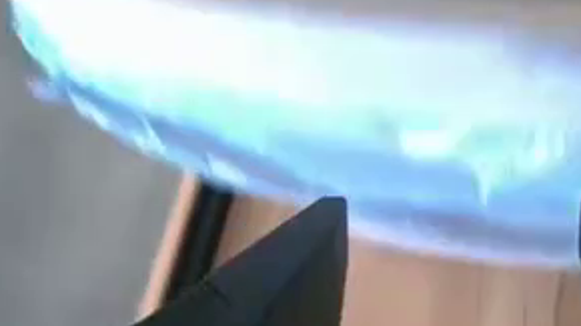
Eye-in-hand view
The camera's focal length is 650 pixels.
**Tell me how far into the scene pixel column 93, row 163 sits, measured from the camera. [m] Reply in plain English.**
From the lens, pixel column 93, row 163 is about 1.50 meters away.

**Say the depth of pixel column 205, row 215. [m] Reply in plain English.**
Seen from the camera, pixel column 205, row 215 lies at a depth of 0.46 meters.

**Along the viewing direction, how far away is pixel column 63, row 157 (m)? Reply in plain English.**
Measured from the camera, pixel column 63, row 157 is 1.53 meters away.

